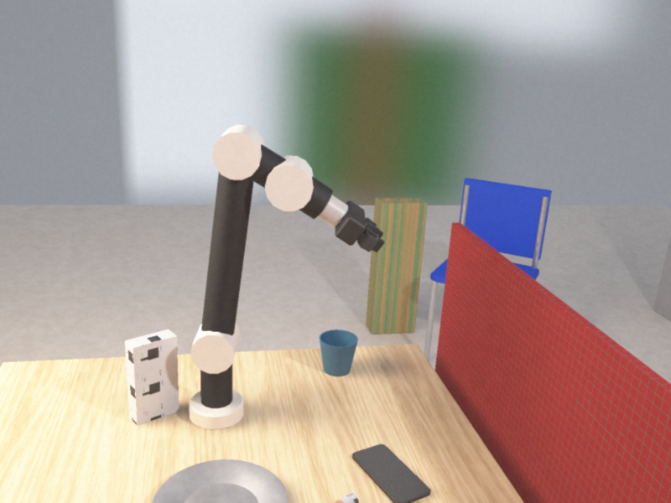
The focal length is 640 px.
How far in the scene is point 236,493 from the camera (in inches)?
41.99

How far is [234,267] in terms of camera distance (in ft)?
3.793

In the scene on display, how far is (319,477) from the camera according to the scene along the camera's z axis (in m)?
1.122

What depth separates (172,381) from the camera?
1.258 metres

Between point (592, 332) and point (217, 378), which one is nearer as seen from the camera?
point (592, 332)

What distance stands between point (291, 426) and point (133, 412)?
0.304 m

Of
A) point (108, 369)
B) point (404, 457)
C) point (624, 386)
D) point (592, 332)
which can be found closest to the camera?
point (624, 386)

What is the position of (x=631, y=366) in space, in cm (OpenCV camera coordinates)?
(41.7, 16.2, 90.3)

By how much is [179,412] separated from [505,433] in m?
0.655

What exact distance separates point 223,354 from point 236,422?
6.13 inches

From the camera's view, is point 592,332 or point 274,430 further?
point 274,430

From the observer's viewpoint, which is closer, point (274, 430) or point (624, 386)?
point (624, 386)

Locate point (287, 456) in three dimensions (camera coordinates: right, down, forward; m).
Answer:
(-0.088, 0.374, 1.172)

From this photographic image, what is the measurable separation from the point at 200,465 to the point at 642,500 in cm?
69.4

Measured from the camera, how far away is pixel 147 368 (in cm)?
121.3

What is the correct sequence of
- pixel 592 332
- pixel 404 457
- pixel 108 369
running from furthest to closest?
1. pixel 108 369
2. pixel 404 457
3. pixel 592 332

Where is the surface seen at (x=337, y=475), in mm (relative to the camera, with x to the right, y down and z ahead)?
(4, 394, 1129)

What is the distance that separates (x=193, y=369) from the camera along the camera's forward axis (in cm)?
144.9

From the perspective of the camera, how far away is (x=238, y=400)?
1276 mm

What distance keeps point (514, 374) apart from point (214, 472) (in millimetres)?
591

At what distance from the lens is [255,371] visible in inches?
57.22

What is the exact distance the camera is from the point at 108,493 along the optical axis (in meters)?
1.056

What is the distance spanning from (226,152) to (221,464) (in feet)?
1.759
